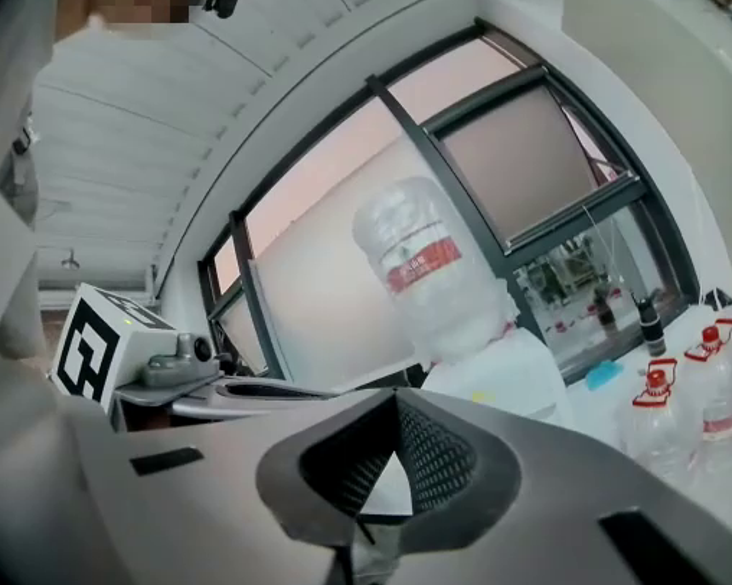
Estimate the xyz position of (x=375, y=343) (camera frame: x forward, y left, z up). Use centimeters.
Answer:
(128.3, -5.2, -30.6)

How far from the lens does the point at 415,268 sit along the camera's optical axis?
458 millimetres

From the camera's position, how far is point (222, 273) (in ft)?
7.464

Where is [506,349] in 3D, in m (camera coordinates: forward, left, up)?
(0.400, -0.298, -0.126)

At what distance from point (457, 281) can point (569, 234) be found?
808 mm

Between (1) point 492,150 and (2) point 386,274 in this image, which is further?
(1) point 492,150

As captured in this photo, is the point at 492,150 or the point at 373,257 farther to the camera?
the point at 492,150

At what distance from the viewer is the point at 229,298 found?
6.530 feet

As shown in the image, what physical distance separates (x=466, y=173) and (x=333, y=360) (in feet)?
4.655

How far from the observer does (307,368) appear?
5.201 ft

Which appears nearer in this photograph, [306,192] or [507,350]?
[507,350]

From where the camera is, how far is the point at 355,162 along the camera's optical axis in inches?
52.75

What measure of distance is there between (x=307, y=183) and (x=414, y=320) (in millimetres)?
1505

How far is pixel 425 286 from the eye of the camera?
0.450m

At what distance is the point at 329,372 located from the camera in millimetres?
1481

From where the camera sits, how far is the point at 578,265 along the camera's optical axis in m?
0.862

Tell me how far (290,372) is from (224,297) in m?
1.061
